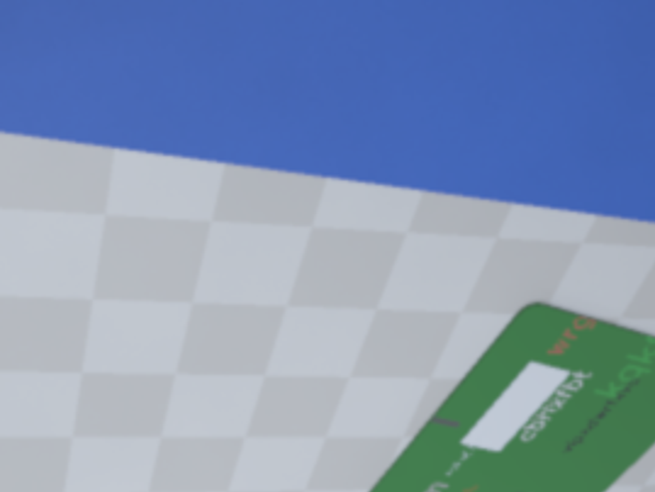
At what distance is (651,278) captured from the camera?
17.6 centimetres

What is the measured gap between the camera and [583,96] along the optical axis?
0.481 ft

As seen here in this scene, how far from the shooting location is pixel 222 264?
148 mm

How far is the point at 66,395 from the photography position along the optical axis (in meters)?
0.157

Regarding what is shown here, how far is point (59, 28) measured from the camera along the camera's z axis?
118mm

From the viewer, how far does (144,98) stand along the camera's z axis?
0.417ft

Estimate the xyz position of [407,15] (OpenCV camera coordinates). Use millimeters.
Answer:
(10, -30, 131)

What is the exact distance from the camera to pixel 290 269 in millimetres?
153

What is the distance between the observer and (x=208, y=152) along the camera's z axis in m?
0.135
